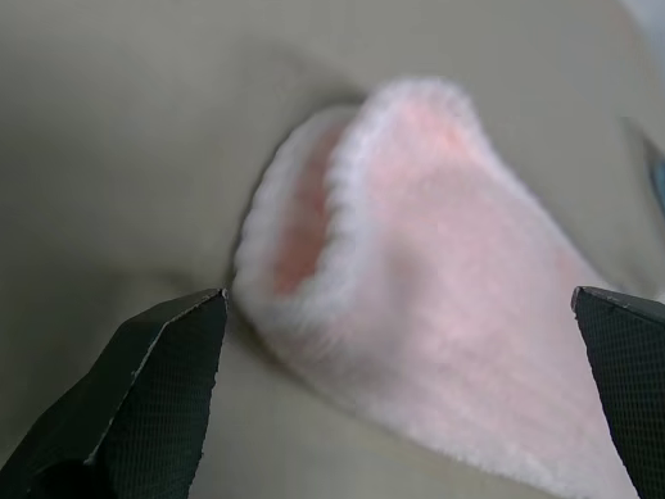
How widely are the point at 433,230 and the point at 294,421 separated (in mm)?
82

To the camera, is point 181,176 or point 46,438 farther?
point 181,176

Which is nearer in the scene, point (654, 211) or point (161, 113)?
point (161, 113)

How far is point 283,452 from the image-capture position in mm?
110

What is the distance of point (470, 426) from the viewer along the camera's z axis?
15.3 cm

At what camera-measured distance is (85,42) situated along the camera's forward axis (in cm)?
11.7

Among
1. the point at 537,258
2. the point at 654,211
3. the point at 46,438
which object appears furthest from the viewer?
the point at 654,211

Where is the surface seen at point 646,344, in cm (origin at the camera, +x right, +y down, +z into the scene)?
(4.9, 1.5, 7.5)

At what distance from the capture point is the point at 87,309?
9.5 centimetres

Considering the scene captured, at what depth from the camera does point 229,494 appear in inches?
3.75

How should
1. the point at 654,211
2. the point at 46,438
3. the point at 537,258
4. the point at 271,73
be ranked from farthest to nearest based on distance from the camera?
the point at 654,211, the point at 537,258, the point at 271,73, the point at 46,438

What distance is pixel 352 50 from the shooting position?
0.192 metres

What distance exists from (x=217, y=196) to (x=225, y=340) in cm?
3.5

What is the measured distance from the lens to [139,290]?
0.103 m

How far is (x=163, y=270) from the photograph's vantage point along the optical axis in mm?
108

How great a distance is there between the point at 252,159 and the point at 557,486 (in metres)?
0.155

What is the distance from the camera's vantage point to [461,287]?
0.168 m

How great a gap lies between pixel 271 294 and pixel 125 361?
5.4 cm

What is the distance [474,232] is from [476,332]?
39 millimetres

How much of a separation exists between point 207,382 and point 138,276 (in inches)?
1.19

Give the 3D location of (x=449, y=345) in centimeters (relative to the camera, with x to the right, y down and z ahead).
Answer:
(3.7, 3.0, 15.5)

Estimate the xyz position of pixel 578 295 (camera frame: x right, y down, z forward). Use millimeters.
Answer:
(50, 9, 100)

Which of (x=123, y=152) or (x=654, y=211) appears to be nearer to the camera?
(x=123, y=152)
